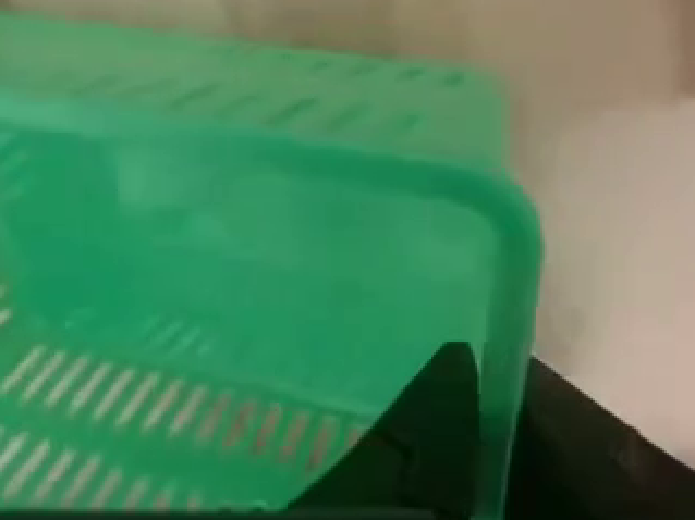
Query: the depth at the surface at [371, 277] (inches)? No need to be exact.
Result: 6
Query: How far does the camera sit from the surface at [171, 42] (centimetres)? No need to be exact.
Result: 14
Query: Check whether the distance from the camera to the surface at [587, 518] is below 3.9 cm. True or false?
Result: False.
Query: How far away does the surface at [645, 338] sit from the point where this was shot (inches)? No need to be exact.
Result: 6
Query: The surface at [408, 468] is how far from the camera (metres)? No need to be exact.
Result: 0.07
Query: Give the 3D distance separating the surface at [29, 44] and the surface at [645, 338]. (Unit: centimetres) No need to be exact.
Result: 14
